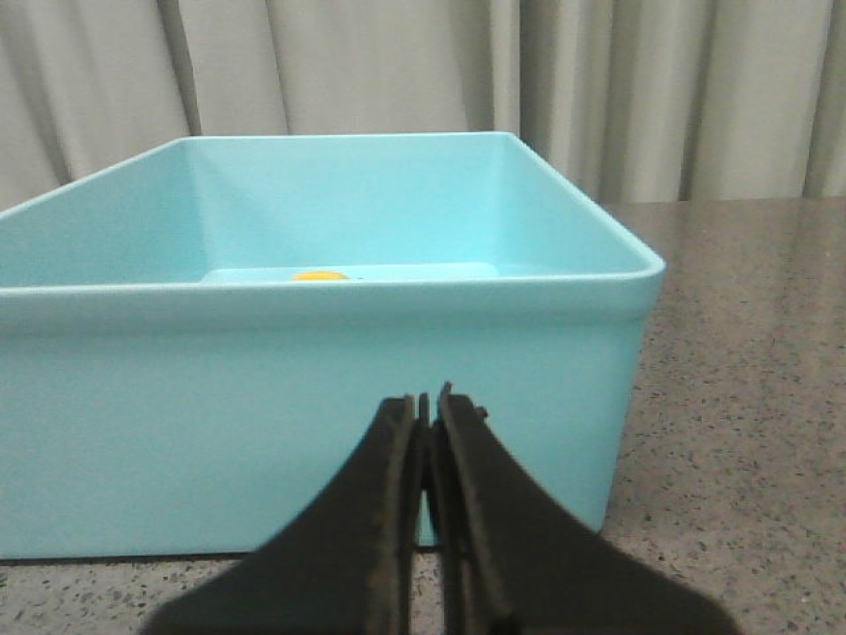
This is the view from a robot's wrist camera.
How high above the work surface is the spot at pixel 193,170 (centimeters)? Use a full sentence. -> Measured up from the work surface, the spot at pixel 193,170 is at 8.2 cm.
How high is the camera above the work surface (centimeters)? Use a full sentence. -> The camera is 16.4 cm above the work surface.
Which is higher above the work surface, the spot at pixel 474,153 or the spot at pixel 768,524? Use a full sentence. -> The one that's higher is the spot at pixel 474,153.
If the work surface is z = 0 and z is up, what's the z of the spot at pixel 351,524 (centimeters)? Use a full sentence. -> Relative to the work surface, the height of the spot at pixel 351,524 is 11.3 cm.
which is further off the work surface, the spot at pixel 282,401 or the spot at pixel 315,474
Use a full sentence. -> The one that's higher is the spot at pixel 282,401.
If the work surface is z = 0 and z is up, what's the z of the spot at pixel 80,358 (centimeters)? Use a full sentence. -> Measured up from the work surface, the spot at pixel 80,358 is at 8.1 cm.
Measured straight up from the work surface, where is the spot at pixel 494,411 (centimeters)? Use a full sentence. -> Measured up from the work surface, the spot at pixel 494,411 is at 5.7 cm.
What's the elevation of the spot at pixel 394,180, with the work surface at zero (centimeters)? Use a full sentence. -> The spot at pixel 394,180 is 7.1 cm above the work surface.
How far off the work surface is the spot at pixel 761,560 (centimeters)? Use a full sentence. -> Measured up from the work surface, the spot at pixel 761,560 is at 0.0 cm.
